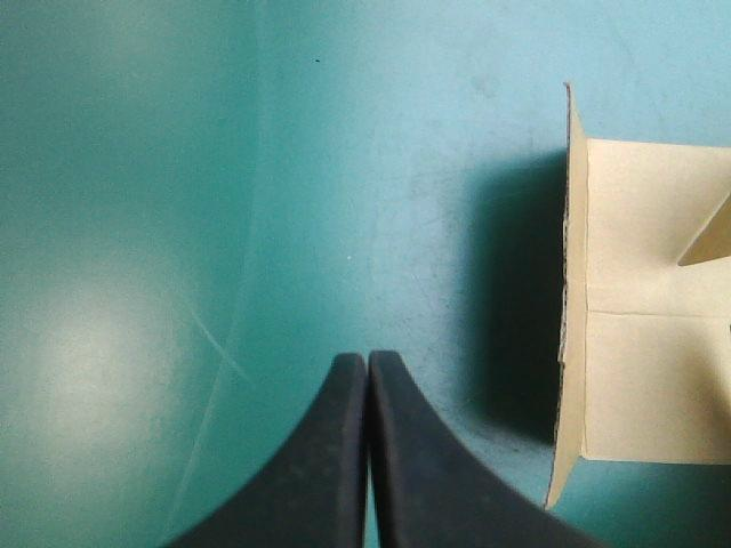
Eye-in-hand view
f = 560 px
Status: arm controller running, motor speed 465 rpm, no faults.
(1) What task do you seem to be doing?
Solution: Possibly approaching or handling a cardboard box
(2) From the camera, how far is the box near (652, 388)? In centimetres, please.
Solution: 32.0cm.
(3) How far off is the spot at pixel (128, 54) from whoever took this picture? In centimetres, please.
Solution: 32.0cm.
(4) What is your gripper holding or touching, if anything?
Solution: Nothing that can be seen
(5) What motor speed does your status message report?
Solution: 465 rpm
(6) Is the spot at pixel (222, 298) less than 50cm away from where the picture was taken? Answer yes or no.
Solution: Yes.
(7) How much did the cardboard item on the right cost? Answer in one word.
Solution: Unknown
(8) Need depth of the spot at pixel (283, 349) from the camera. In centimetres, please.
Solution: 31.0cm.
